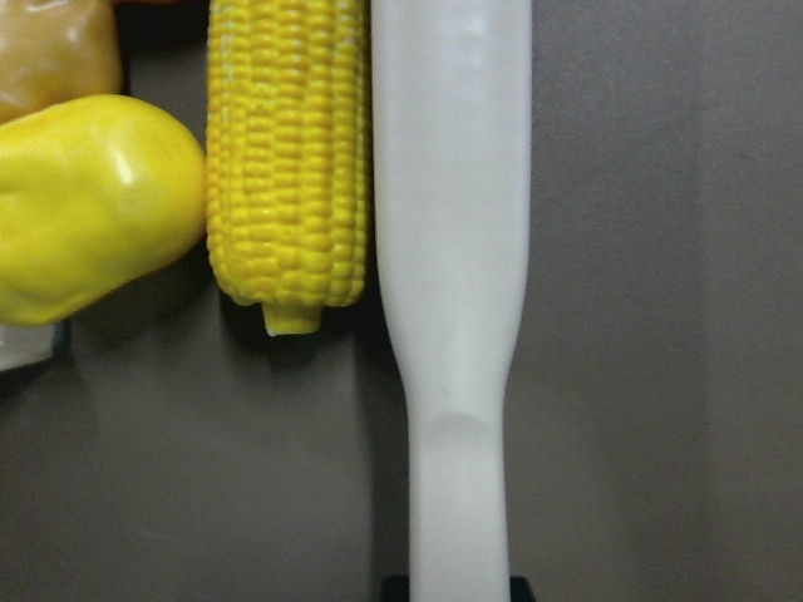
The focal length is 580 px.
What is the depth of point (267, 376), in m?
0.213
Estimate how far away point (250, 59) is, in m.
0.156
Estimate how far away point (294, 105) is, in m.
0.157
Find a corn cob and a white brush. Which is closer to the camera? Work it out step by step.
Corn cob: pixel (289, 163), depth ≈ 15.8 cm
White brush: pixel (453, 250), depth ≈ 13.1 cm
Comparison: 13.1 < 15.8
Answer: white brush
